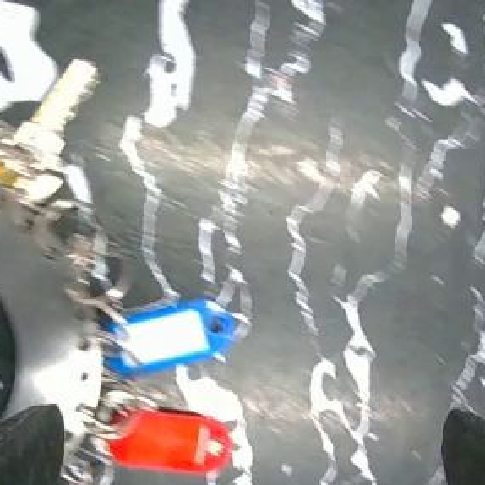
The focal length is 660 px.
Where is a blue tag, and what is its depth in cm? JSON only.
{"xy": [195, 330], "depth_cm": 24.5}
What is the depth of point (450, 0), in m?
0.25
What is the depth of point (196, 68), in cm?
23.3
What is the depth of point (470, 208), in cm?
27.1
